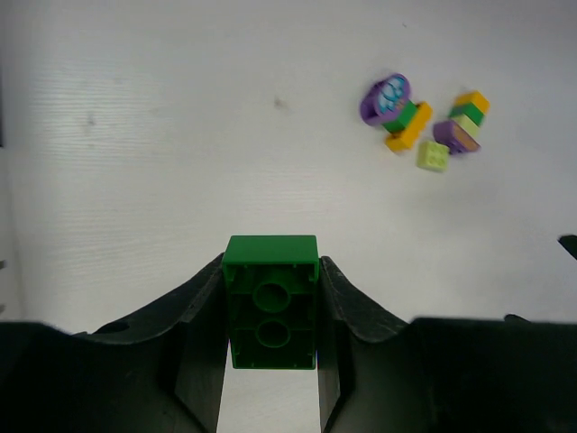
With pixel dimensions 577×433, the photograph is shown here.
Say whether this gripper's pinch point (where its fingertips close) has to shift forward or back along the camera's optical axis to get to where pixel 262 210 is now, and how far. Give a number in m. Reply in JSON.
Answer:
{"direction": "forward", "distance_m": 0.244}

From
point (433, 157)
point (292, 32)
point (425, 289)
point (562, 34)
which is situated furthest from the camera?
point (562, 34)

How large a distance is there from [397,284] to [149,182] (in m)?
0.33

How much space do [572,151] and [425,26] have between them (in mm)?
373

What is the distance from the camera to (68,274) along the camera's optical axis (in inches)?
12.73

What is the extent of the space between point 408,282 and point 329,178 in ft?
0.61

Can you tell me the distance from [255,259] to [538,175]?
63.6 cm

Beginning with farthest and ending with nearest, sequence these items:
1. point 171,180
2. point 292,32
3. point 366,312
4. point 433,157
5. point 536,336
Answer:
point 433,157 > point 292,32 > point 171,180 > point 366,312 > point 536,336

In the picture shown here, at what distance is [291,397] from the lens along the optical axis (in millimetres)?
419

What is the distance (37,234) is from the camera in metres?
0.31

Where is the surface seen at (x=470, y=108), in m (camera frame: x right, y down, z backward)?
(0.248, -0.151, -0.466)

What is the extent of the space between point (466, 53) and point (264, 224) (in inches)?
15.36

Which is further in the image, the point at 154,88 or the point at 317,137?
the point at 317,137

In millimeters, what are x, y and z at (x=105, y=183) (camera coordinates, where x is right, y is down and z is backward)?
(-169, -36, -331)

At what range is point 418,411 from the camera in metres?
0.04

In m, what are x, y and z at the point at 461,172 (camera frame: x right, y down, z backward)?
(0.256, -0.072, -0.508)

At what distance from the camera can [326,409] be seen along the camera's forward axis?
0.09 metres

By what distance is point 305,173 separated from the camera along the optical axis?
412mm

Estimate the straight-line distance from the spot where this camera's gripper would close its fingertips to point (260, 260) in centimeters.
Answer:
3.3

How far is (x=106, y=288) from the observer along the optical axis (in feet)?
1.10

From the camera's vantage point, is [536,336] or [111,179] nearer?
[536,336]

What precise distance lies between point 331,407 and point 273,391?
36.1cm

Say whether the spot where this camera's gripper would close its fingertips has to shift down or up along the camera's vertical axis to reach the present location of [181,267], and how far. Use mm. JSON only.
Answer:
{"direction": "down", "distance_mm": 30}

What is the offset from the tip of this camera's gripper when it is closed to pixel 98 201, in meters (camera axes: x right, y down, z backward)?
(-0.170, -0.036, -0.180)

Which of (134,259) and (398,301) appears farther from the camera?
(398,301)

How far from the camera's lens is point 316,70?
411mm

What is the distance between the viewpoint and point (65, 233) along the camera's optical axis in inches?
12.62
